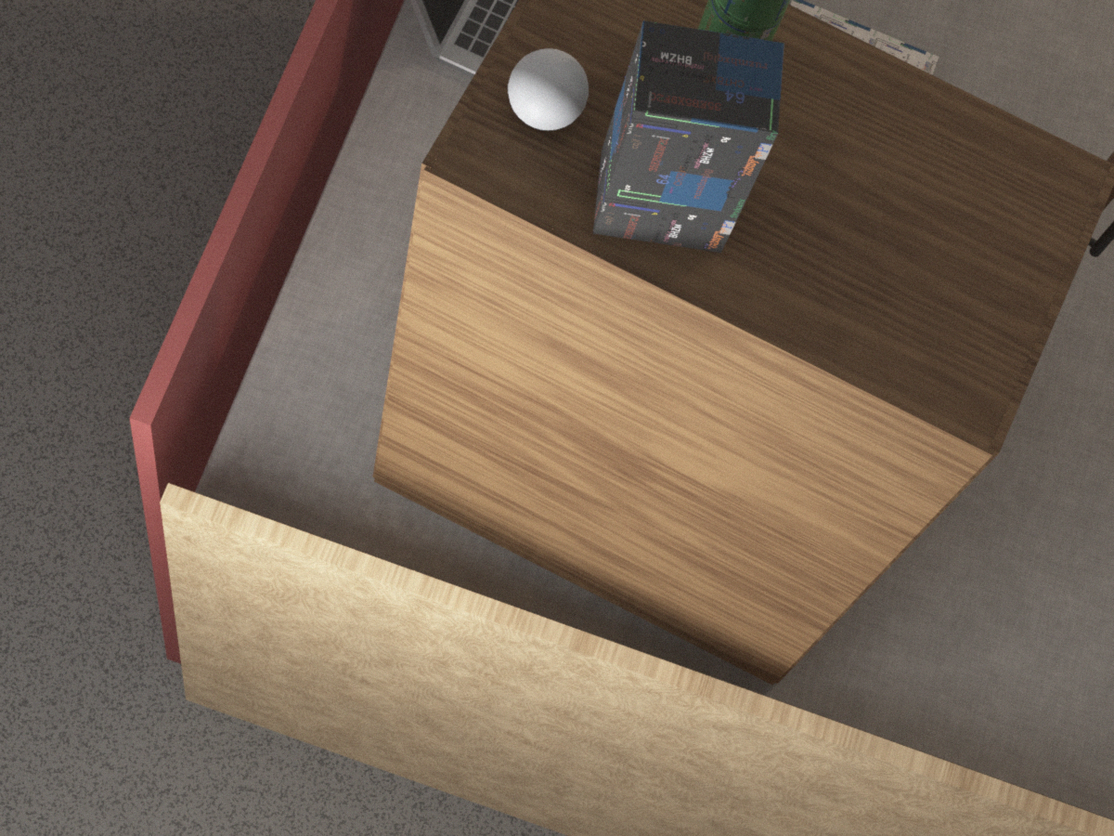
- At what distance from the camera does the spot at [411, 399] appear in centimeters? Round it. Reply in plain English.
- The depth of the spot at [411, 399] is 183 cm.
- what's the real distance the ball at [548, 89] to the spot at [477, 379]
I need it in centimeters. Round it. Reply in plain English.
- Straight-line distance, the ball at [548, 89] to the spot at [477, 379]: 36 cm.
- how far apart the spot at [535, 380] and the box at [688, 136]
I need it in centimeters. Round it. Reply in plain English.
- A string stretched from the spot at [535, 380] to the box at [688, 136] would measure 40 cm.
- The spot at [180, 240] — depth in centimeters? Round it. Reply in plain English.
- The spot at [180, 240] lies at roughly 287 cm from the camera.
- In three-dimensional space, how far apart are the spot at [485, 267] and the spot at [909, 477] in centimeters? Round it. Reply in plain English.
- The 3D distance between the spot at [485, 267] and the spot at [909, 477] comes to 35 cm.
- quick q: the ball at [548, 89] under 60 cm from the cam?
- No.
